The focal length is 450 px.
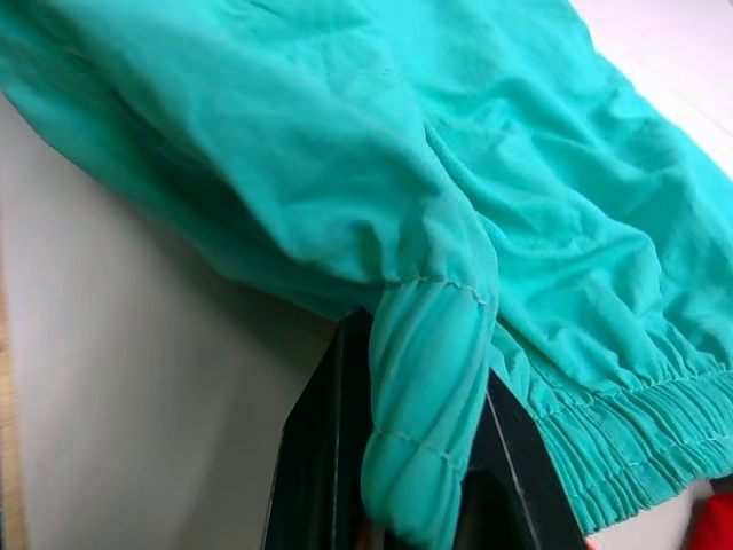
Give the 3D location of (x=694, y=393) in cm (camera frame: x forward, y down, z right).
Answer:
(11.1, 3.1, 8.2)

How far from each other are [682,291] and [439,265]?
120 mm

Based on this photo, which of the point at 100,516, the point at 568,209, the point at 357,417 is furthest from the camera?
the point at 568,209

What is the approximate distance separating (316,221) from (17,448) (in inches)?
3.82

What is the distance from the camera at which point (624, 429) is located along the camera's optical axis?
0.10m

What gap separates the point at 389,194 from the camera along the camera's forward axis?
0.252 ft

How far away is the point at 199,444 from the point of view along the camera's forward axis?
12.0 cm

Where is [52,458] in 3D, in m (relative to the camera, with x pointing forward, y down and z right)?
(0.112, 0.048, -0.080)

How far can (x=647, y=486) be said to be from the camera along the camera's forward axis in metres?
0.09

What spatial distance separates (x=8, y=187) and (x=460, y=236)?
0.15 metres

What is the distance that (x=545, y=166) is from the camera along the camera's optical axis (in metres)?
0.17

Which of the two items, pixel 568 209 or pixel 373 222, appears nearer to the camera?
pixel 373 222

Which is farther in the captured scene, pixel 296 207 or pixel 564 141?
pixel 564 141

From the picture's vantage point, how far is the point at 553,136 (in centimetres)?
18.4

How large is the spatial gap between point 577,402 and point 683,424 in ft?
0.08

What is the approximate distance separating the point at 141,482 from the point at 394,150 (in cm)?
10.5

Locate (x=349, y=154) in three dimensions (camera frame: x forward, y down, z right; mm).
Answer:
(79, -20, -3)

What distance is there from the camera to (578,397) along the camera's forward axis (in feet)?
0.34

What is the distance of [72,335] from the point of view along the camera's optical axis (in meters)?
0.13

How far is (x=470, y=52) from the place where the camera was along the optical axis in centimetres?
19.7

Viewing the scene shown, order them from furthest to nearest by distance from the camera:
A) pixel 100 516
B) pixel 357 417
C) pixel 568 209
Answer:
pixel 568 209, pixel 100 516, pixel 357 417

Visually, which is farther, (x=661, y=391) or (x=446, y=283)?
(x=661, y=391)

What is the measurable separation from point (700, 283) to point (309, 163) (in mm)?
138
